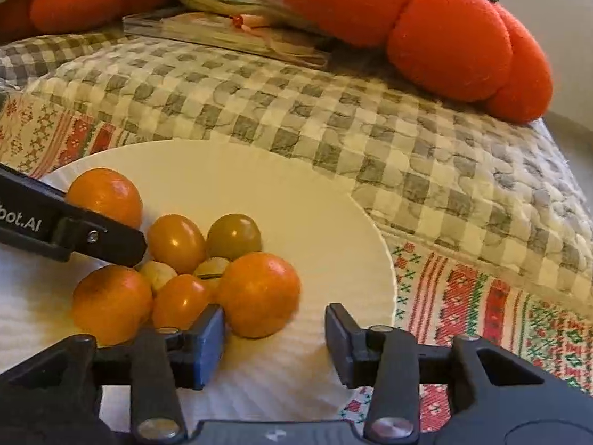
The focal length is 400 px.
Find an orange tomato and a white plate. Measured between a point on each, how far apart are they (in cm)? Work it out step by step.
Orange tomato: at (258, 294), depth ≈ 16.5 cm
White plate: at (282, 376), depth ≈ 15.1 cm
Offset in the image plane ≈ 3.3 cm
Depth offset = 16.5 − 15.1 = 1.4 cm
Distance = √(offset in the image plane² + depth offset²) = √(3.3² + 1.4²) = 3.6 cm
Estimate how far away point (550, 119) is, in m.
1.653
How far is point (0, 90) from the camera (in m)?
0.306
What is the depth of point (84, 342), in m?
0.084
